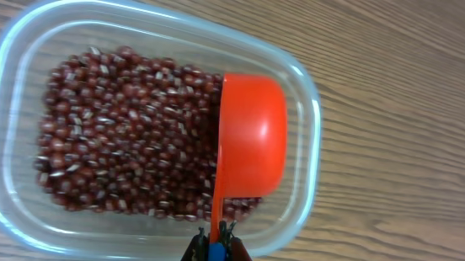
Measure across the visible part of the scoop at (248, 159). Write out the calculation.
Real span ≈ 2.9 cm
Edge pixels: (218, 157), (284, 163)
Span in the image = √((284 - 218)² + (163 - 157)²) = 66 px
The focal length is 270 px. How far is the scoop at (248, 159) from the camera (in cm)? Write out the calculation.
Distance from the camera = focal length · real span / span in the image = 270 · 2.9 / 66 = 11.9 cm
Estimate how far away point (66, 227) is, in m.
0.175
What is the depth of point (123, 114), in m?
0.153
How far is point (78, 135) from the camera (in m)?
0.143
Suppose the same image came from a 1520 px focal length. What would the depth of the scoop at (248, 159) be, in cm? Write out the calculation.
Distance from the camera = focal length · real span / span in the image = 1520 · 2.9 / 66 = 66.8 cm
